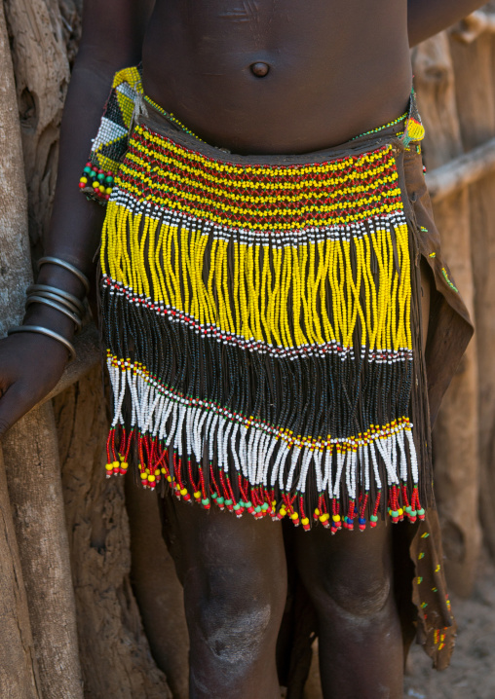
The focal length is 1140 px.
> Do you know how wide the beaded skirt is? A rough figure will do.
0.32 m
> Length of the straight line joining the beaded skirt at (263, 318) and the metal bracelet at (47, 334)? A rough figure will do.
0.21 m
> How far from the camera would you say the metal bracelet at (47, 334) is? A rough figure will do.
1.08 m
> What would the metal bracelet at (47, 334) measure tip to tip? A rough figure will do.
0.06 m
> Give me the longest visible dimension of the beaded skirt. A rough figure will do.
0.49 m
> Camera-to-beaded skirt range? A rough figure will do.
1.08 m
